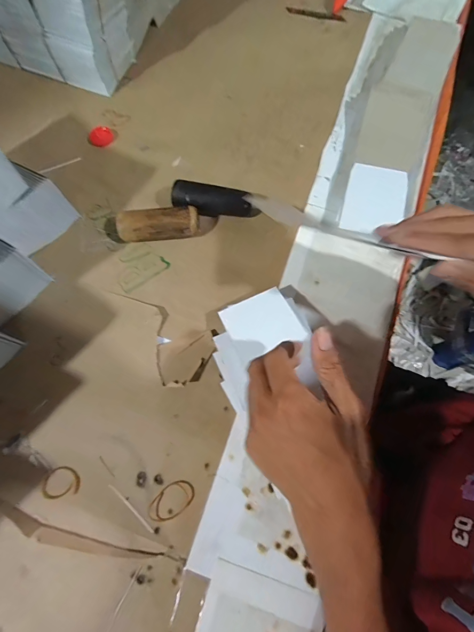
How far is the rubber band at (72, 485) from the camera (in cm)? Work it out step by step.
Edge pixels: (42, 483), (81, 483)
Actual size: about 4.0 cm
Size in pixels = 81 - 42 = 39 px
Focal length: about 320 px
Depth = focal length * actual size / size in pixels = 320 * 4.0 / 39 = 32.8 cm
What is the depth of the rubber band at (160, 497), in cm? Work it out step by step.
Edge pixels: (190, 482), (152, 520)
Actual size: about 5.5 cm
Size in pixels = sqrt((190 - 152)^2 + (520 - 482)^2) = 54 px
Depth = focal length * actual size / size in pixels = 320 * 5.5 / 54 = 32.6 cm
